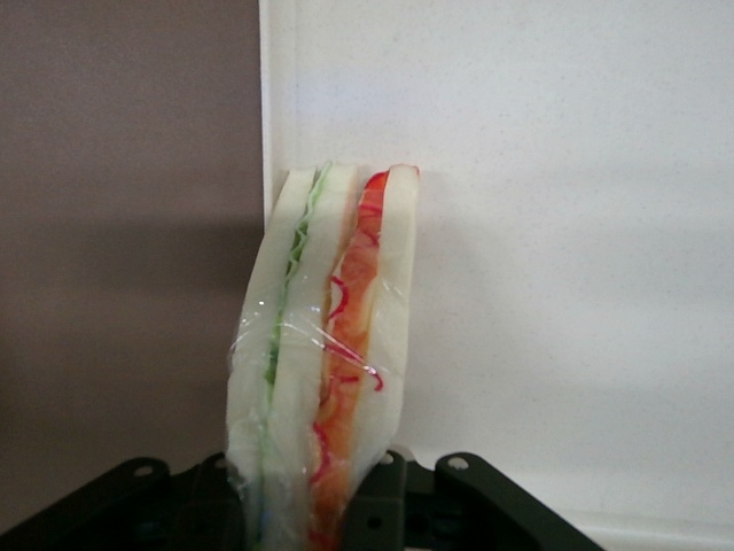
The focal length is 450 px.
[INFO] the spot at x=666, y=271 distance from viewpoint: 7in.
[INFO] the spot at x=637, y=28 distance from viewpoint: 6in.
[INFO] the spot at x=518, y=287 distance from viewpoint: 7in.
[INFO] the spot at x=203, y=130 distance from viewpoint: 7in.
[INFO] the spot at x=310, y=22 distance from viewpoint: 7in.
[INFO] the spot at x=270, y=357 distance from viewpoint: 5in.
